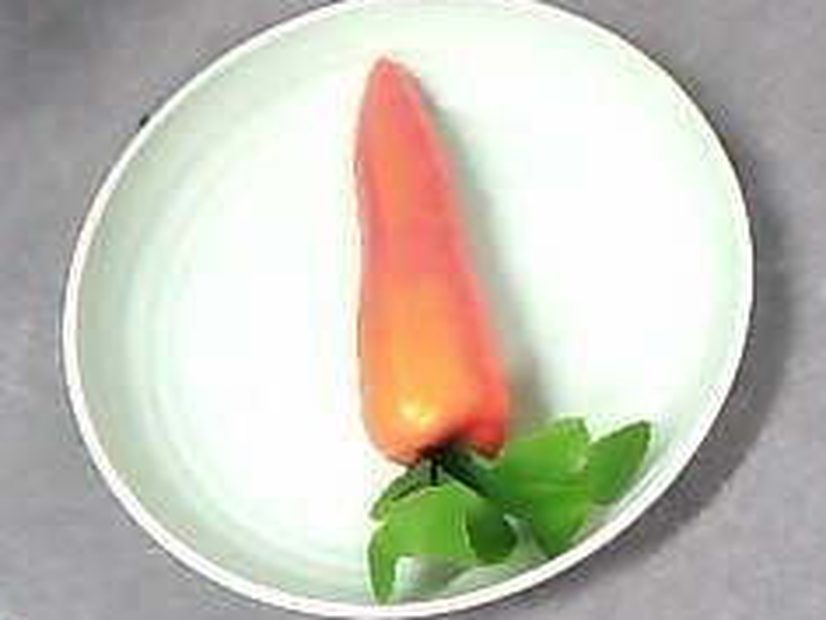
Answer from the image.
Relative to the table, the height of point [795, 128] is 0 millimetres.
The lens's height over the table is 413 millimetres.
